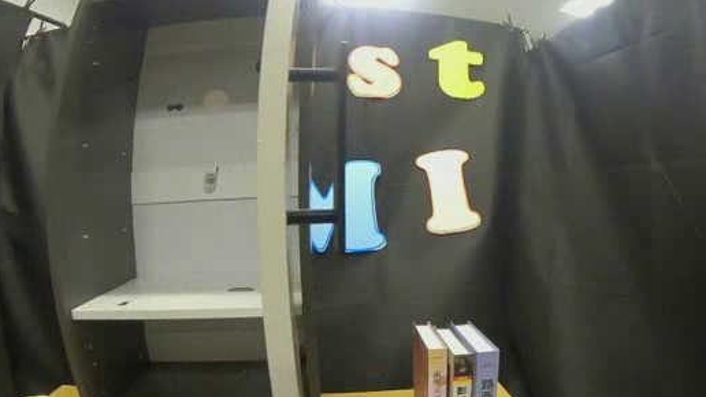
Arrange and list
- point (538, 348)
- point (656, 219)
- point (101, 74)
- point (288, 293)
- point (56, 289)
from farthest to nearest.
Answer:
point (538, 348) → point (656, 219) → point (101, 74) → point (56, 289) → point (288, 293)

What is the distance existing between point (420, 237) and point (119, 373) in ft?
2.969

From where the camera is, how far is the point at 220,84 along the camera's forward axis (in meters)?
0.835

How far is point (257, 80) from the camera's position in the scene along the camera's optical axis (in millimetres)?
842

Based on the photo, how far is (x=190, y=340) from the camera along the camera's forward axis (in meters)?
0.773

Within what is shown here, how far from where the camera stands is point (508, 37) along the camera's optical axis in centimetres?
152.7

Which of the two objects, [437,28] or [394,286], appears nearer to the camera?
[394,286]

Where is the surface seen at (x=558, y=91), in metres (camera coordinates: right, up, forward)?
(0.639, 0.421, 1.267)

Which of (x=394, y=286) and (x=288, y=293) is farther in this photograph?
(x=394, y=286)

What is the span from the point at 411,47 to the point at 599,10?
657mm

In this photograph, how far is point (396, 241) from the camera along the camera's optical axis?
126.1 cm

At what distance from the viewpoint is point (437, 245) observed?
126.1 cm

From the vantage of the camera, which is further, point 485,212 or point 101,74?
point 485,212

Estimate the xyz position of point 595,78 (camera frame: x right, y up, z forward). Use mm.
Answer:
(661, 420, 1068)

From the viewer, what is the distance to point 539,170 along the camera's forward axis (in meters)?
1.268

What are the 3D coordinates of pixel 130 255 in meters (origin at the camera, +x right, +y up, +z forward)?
(-0.449, -0.107, 0.794)

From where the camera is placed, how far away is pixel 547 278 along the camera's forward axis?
114.9cm

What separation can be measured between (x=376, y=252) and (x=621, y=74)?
889mm

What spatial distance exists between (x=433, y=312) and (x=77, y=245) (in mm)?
962

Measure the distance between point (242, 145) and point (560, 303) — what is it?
3.084 ft

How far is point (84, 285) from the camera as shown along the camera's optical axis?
59.1 centimetres

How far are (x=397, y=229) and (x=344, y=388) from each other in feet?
1.807

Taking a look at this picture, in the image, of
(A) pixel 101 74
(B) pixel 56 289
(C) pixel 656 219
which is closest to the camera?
(B) pixel 56 289
